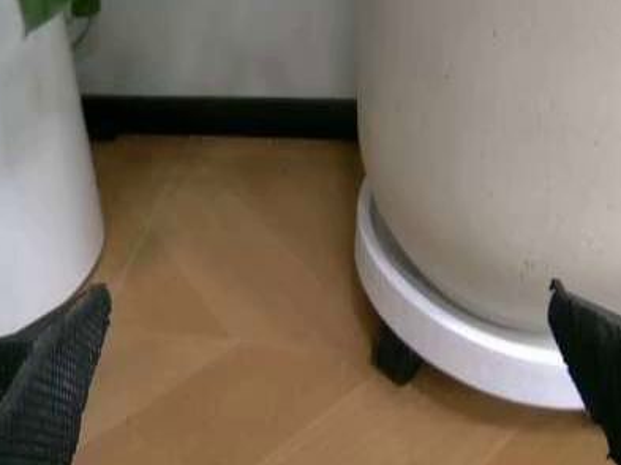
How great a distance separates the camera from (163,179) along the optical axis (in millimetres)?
931

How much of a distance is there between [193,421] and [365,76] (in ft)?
1.123

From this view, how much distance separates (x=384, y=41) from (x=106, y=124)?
2.436 ft

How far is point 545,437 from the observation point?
554 millimetres

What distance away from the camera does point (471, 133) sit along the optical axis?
43.6 cm

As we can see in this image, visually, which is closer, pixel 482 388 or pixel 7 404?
pixel 7 404

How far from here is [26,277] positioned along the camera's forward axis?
65.1 cm

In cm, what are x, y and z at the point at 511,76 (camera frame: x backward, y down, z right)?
(-40.2, -8.6, 14.9)

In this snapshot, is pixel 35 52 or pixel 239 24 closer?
pixel 35 52

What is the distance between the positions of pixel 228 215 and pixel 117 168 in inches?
10.51

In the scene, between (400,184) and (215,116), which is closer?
(400,184)

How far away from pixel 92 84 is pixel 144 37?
14.5 cm

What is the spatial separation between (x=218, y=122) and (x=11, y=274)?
484mm

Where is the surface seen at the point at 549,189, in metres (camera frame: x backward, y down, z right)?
(-0.421, -0.025, 0.187)

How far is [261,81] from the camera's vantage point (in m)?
0.993

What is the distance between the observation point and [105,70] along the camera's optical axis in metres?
1.018

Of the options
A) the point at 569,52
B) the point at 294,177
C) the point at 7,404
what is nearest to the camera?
the point at 7,404

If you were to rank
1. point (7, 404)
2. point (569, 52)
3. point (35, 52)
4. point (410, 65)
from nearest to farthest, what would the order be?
1. point (7, 404)
2. point (569, 52)
3. point (410, 65)
4. point (35, 52)

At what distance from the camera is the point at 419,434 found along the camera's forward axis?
560 mm

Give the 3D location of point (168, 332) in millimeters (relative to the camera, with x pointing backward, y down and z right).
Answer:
(-669, 101, -191)

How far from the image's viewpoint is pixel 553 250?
442mm

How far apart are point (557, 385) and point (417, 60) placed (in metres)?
0.264

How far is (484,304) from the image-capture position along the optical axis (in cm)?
51.0
